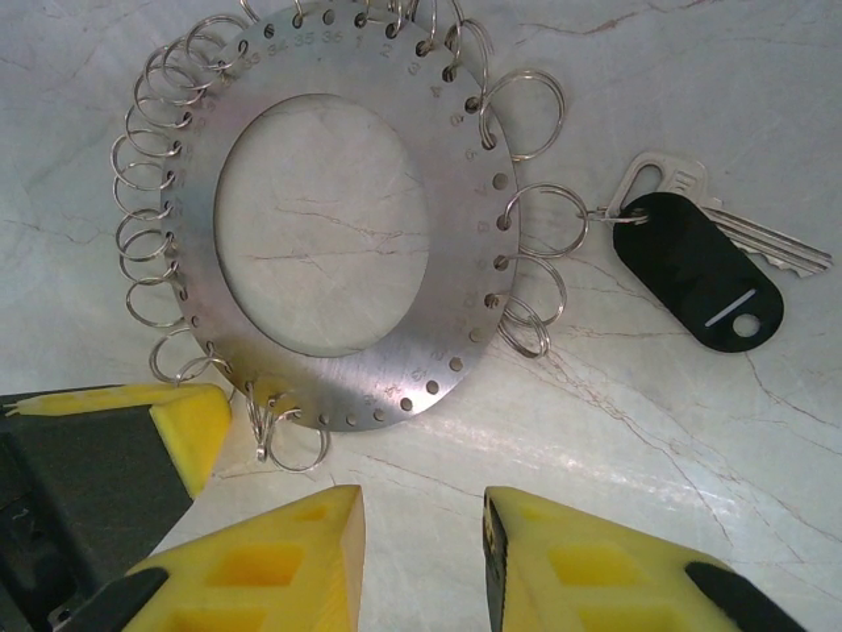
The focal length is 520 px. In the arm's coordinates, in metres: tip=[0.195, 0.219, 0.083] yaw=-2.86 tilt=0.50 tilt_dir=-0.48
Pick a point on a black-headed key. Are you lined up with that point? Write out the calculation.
Black-headed key: pixel (697, 270)
Going straight down, the gripper lands at: (509, 403)
Gap right in the image ≈ 0.049 m
Gap up in the image ≈ 0.041 m
Image right, in the arm's axes = (cos(yaw), sin(yaw)) = (cos(-2.86), sin(-2.86)) = (-0.961, -0.278)
Image up, in the arm's axes = (-sin(yaw), cos(yaw)) = (0.278, -0.961)
Move = gap right × image right + gap up × image up = 0.049 × (-0.961, -0.278) + 0.041 × (0.278, -0.961) = (-0.036, -0.053) m
New position = tip + move = (0.195, 0.219) + (-0.036, -0.053) = (0.159, 0.166) m
Length of the move = √((-0.036)² + (-0.053)²) = 0.064 m
Lined up (within 0.02 m)? 0.064 ≥ 0.02, so no
